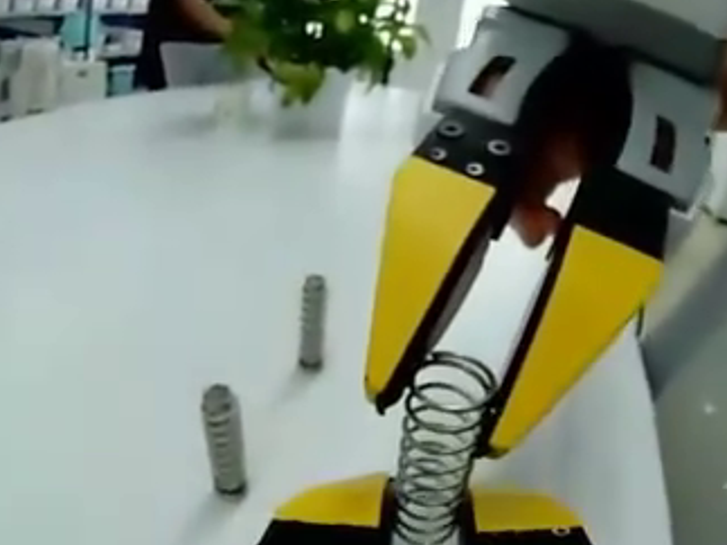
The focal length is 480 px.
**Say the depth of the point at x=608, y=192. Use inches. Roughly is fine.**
~4 inches

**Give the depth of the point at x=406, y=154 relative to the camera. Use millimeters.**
~784 millimeters

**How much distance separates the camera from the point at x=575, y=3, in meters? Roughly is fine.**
~0.12 meters

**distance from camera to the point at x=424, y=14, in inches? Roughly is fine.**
~173 inches

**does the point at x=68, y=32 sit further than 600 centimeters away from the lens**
no

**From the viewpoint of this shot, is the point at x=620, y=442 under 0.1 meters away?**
no

